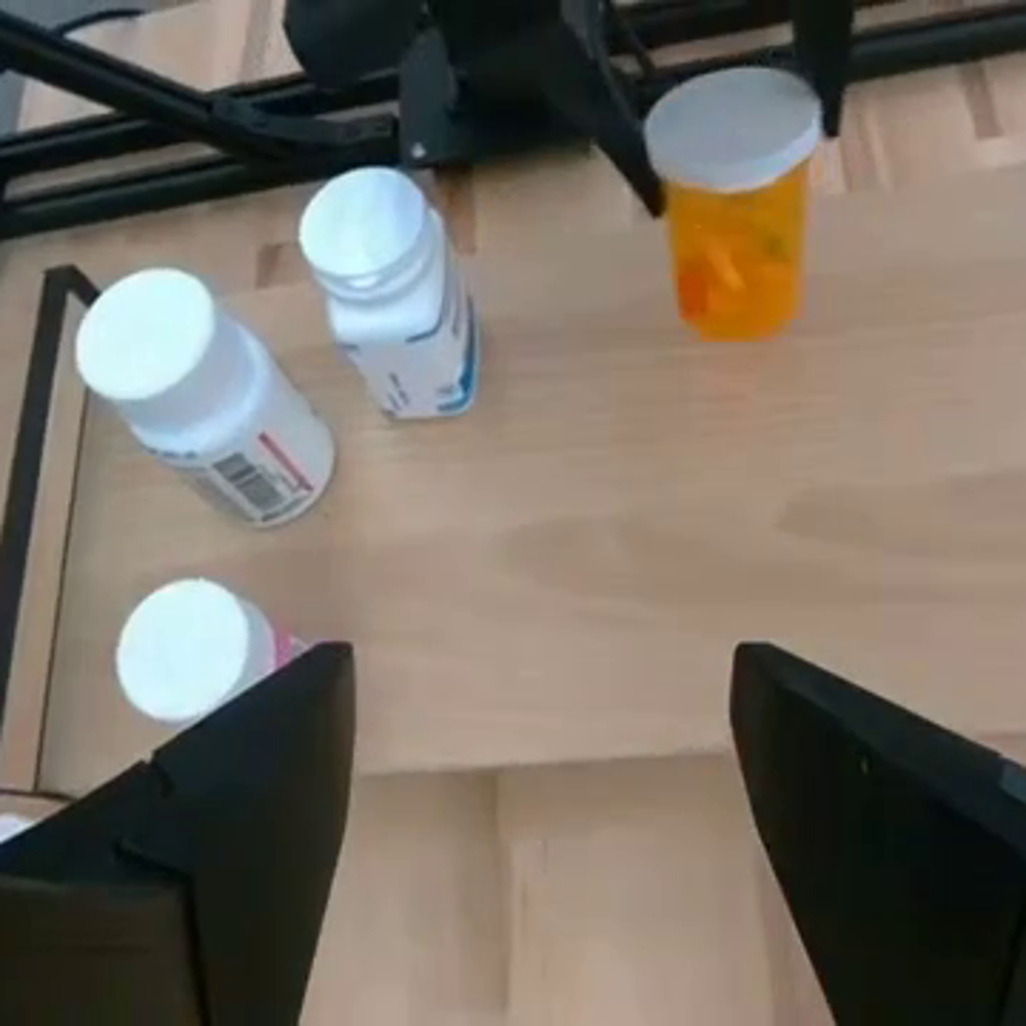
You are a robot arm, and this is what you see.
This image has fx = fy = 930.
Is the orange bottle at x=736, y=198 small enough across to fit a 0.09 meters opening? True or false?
true

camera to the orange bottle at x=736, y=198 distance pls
242 millimeters

